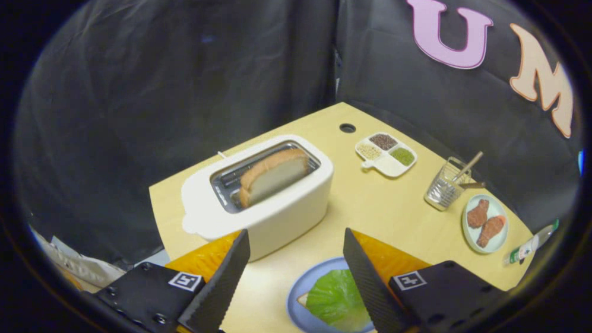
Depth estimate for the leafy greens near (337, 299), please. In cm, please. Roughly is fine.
25 centimetres
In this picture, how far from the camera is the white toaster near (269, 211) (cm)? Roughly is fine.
23 centimetres
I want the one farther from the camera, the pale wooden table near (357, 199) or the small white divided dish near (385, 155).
the small white divided dish
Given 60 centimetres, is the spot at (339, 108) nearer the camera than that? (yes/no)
no
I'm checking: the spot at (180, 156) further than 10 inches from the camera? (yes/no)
yes
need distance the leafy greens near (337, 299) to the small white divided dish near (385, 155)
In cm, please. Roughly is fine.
43 centimetres
